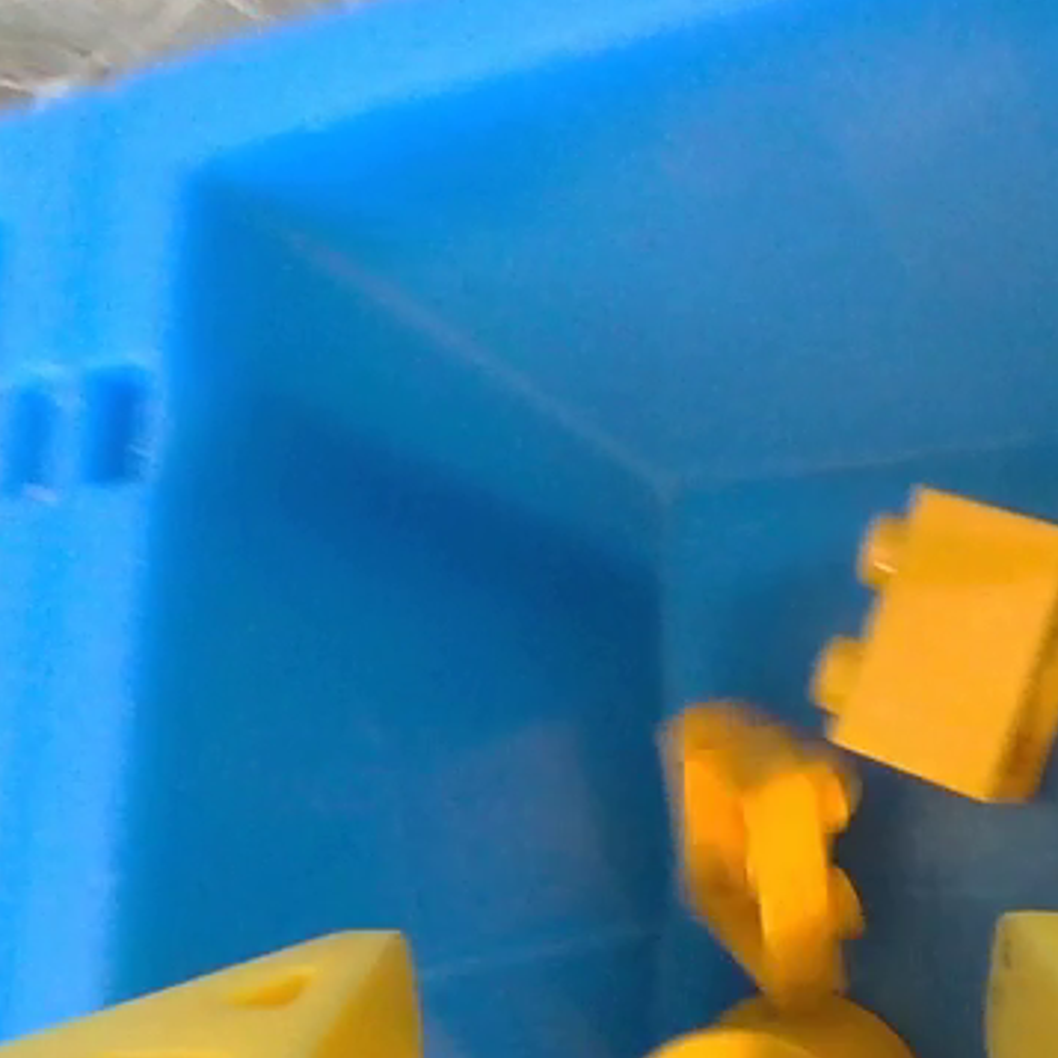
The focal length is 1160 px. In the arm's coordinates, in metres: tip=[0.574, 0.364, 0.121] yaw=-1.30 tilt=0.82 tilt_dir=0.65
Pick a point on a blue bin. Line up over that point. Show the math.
Blue bin: pixel (431, 374)
Spot straight below the gripper: (921, 937)
Offset right in the image: about -0.038 m
Offset up in the image: about 0.066 m
Image right, in the arm's axes = (cos(yaw), sin(yaw)) = (cos(-1.30), sin(-1.30)) = (0.267, -0.964)
Image up, in the arm's axes = (-sin(yaw), cos(yaw)) = (0.964, 0.267)
Move = offset right * image right + offset up * image up = -0.038 * (0.267, -0.964) + 0.066 * (0.964, 0.267) = (0.053, 0.054) m
New position = tip + move = (0.574, 0.364) + (0.053, 0.054) = (0.627, 0.418) m
Distance to move = sqrt(0.053^2 + 0.054^2) = 0.076 m
Lined up before the move (within 0.02 m)? 0.076 >= 0.02, so no
